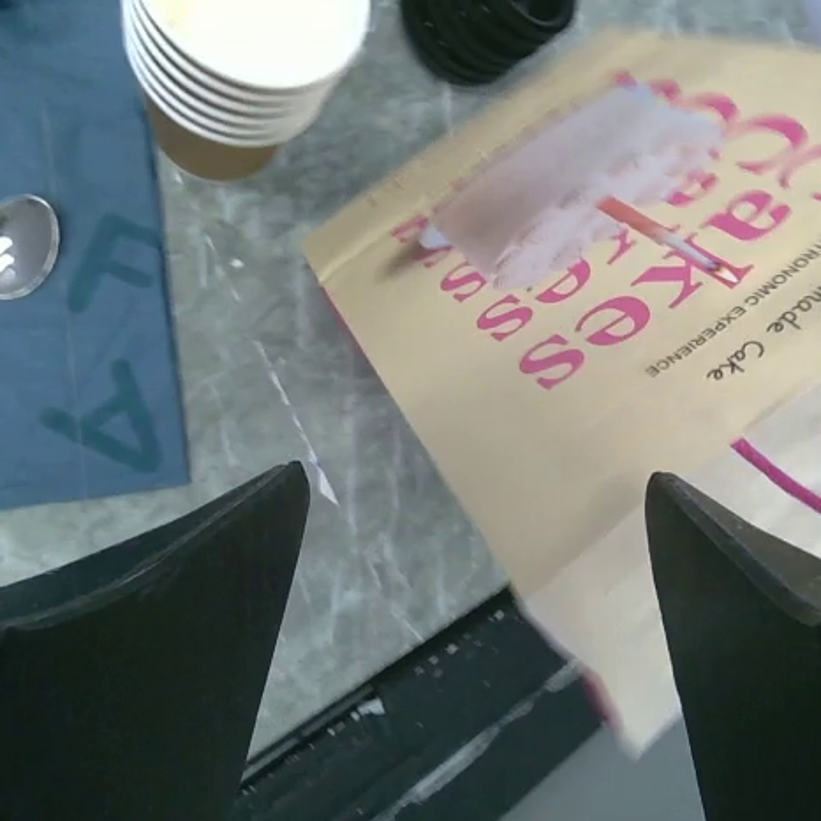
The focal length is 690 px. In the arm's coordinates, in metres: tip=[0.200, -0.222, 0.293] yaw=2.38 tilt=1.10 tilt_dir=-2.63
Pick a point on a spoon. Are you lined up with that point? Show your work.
Spoon: pixel (4, 249)
Spot straight below the gripper: (249, 490)
Offset right in the picture ≈ -0.125 m
Offset up in the picture ≈ 0.114 m
Picture right, in the arm's axes = (cos(yaw), sin(yaw)) = (cos(2.38), sin(2.38)) = (-0.724, 0.690)
Picture up, in the arm's axes = (-sin(yaw), cos(yaw)) = (-0.690, -0.724)
Move = offset right * picture right + offset up * picture up = -0.125 * (-0.724, 0.690) + 0.114 * (-0.690, -0.724) = (0.012, -0.169) m
New position = tip + move = (0.200, -0.222) + (0.012, -0.169) = (0.212, -0.391) m
Length of the move = sqrt(0.012^2 + (-0.169)^2) = 0.169 m
Lined up (within 0.02 m)? 0.169 >= 0.02, so no
